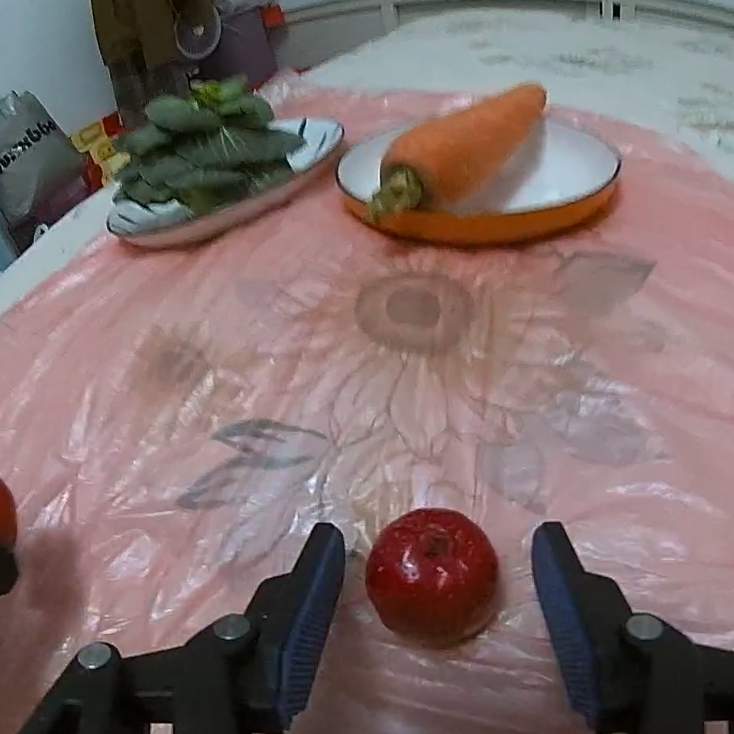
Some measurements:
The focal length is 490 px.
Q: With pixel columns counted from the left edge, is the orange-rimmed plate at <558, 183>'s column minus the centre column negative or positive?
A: Positive
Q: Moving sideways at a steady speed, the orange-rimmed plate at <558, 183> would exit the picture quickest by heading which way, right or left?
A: Right
